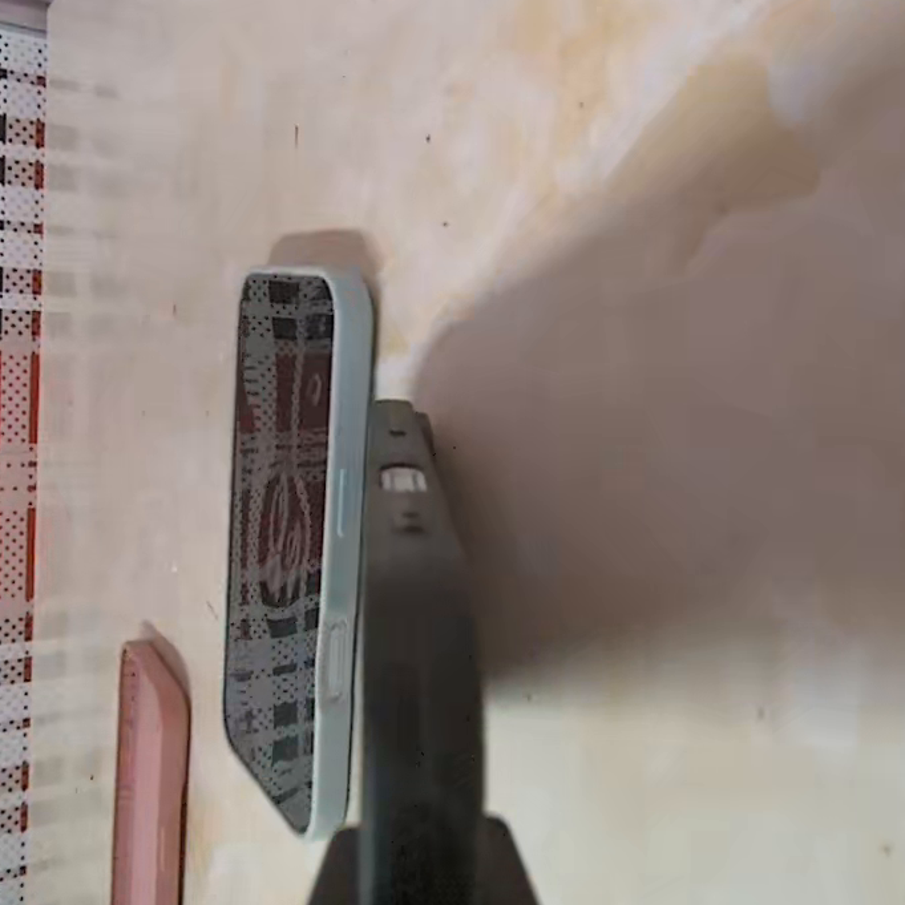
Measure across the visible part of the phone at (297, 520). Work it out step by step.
Real size ≈ 14.7 cm
Edge pixels: (284, 820), (308, 267)
Size in pixels = √((308 - 284)² + (820 - 267)²) = 554 px
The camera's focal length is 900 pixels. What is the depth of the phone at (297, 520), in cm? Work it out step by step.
Depth = focal length · real size / size in pixels = 900 · 14.7 / 554 = 23.9 cm
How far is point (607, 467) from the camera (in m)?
0.163
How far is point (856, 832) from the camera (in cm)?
12.1
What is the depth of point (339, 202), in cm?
25.7
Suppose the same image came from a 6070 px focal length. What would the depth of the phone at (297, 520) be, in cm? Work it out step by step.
Depth = focal length · real size / size in pixels = 6070 · 14.7 / 554 = 161.1 cm
